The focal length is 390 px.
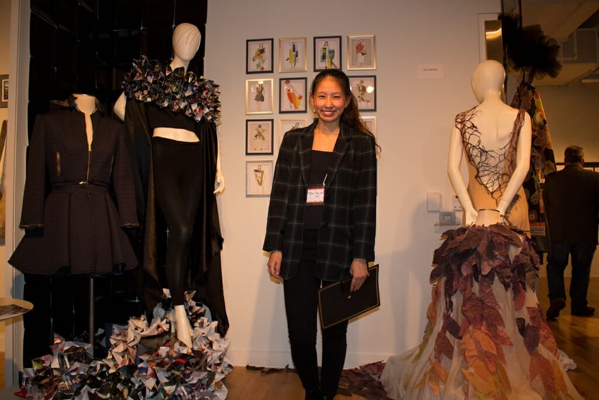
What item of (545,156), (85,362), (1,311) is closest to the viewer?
(1,311)

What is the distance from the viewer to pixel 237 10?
298 centimetres

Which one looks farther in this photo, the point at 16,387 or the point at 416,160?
the point at 416,160

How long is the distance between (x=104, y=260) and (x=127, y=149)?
2.14 feet

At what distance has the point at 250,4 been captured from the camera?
2979 mm

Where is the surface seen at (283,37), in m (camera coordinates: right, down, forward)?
(-0.12, -1.22, 2.94)

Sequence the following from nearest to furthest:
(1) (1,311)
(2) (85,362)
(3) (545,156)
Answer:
(1) (1,311) → (2) (85,362) → (3) (545,156)

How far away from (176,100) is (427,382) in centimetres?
206

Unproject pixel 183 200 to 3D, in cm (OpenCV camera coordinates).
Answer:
(-69, 0, 231)

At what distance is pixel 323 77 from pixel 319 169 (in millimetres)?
433

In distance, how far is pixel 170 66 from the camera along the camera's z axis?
2385mm

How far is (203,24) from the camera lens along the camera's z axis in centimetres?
295

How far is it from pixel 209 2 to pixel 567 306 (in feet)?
14.2

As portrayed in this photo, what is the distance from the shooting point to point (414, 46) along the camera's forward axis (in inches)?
112

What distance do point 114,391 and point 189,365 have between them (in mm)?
376

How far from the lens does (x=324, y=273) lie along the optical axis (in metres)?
1.68

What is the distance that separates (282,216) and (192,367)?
100cm

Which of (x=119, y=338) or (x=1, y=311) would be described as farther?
(x=119, y=338)

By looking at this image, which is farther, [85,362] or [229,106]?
[229,106]

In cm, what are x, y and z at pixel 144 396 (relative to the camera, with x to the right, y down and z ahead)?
(-79, 100, 199)

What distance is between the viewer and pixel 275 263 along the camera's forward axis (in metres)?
1.70

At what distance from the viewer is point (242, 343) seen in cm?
288

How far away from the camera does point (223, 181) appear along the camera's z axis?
251cm
